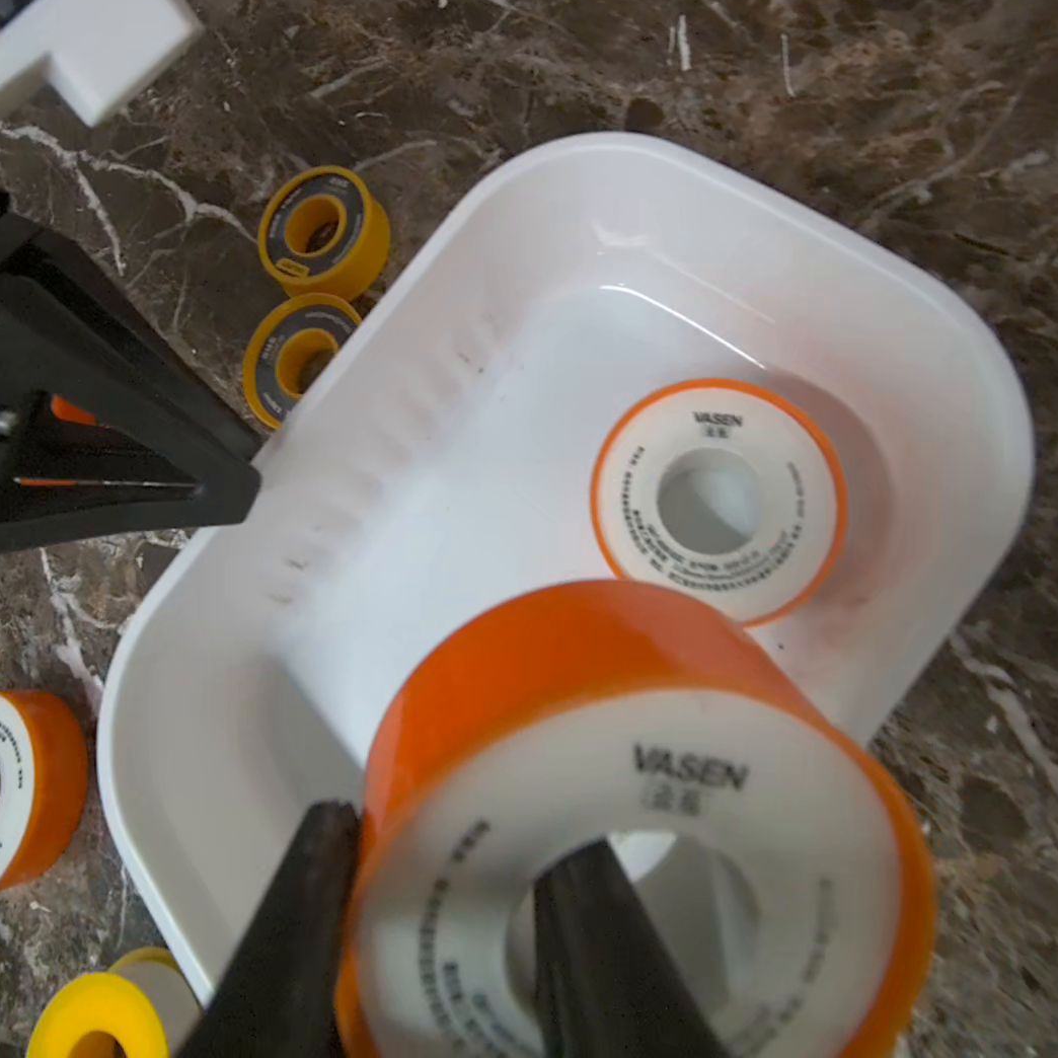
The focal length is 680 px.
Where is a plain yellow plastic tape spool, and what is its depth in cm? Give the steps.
Position in the image: (325, 228)
Edge pixels: (279, 283), (369, 193)
Size in the image = √((369 − 279)² + (283 − 193)²) = 127 px
True size ≈ 5.2 cm
Depth = focal length × true size ÷ size in the image = 680 × 5.2 ÷ 127 = 27.8 cm
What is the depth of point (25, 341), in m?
0.146
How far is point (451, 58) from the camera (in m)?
0.319
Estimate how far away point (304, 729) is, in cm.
24.9
